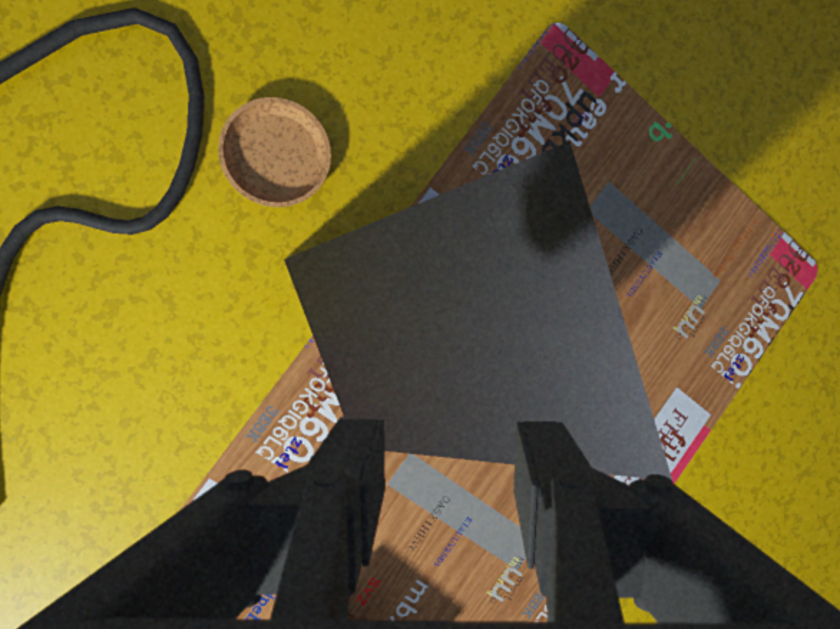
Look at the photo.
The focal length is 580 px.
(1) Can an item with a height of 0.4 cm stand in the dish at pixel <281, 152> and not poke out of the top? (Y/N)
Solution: Y.
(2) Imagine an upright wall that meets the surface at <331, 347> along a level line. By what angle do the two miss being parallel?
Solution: 32 degrees.
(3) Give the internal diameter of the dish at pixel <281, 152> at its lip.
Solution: 4.6 cm.
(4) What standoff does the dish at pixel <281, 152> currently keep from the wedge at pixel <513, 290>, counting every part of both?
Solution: 2.2 cm.
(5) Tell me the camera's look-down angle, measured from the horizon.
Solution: 80 degrees.
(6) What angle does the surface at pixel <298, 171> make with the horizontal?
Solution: 0 degrees.
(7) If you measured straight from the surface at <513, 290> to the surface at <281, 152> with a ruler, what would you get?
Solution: 15.4 cm.
